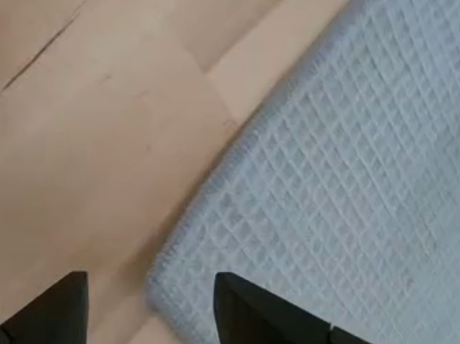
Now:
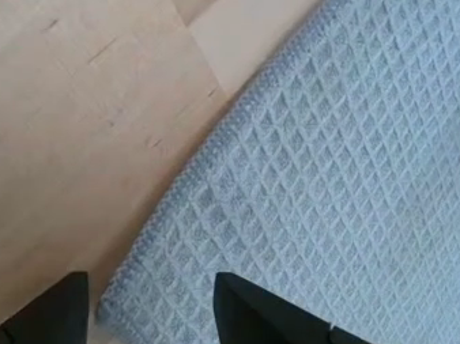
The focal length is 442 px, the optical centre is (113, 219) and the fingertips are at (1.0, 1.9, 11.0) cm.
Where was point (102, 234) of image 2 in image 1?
[143, 230]
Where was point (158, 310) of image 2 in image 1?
[190, 291]
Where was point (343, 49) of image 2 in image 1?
[334, 84]
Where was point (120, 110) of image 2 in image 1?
[155, 136]
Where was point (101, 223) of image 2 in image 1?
[142, 221]
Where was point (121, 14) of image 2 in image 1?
[156, 67]
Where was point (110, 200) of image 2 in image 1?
[149, 203]
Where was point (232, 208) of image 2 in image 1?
[247, 211]
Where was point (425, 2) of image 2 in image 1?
[404, 42]
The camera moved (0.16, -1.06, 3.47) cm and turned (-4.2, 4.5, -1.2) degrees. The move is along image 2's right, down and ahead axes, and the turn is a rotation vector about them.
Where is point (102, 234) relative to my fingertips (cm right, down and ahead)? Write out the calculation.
Same point in image 1: (143, 230)
Lens distortion: small
Corrected for the turn = (143, 230) rotated by (4.2, -4.5, 1.2) degrees = (108, 198)
Shift in y = 198 - 234 = -36 px
Pixels from centre = 198 - 219 = -21 px
Depth = (focal length * move down - pixels from centre * move ahead) / shift = (442 * (-1.06) - (-21) * 3.47) / (-36) = (-468.52 - (-72.87)) / (-36) = -395.65 / (-36) = 11.0 cm
Right of the camera = (x - centre x) * depth / focal length = (102 - 113) * 11.0 / 442 = -0.3 cm
Down from the camera = (y - centre y) * depth / focal length = (234 - 219) * 11.0 / 442 = 0.4 cm
Offset = (right, down, depth) - fingertips = (-0.3, 0.4, 11.0) - (1.0, 1.9, 11.0) = (-1.3, -1.5, 0.0) cm
Is that point where the fingertips would close? maybe
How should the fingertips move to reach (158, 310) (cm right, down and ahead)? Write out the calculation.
Same point in image 1: (190, 291)
Lens distortion: small
Corrected for the turn = (190, 291) rotated by (4.2, -4.5, 1.2) degrees = (153, 259)
Shift in y = 259 - 310 = -51 px
Pixels from centre = 259 - 219 = 40 px
Depth = (focal length * move down - pixels from centre * move ahead) / shift = (442 * (-1.06) - 40 * 3.47) / (-51) = (-468.52 - 138.8) / (-51) = -607.32 / (-51) = 11.9 cm
Right of the camera = (x - centre x) * depth / focal length = (158 - 113) * 11.9 / 442 = 1.2 cm
Down from the camera = (y - centre y) * depth / focal length = (310 - 219) * 11.9 / 442 = 2.5 cm
Offset = (right, down, depth) - fingertips = (1.2, 2.5, 11.9) - (1.0, 1.9, 11.0) = (0.2, 0.6, 0.9) cm
Is that point where the fingertips would close? maybe
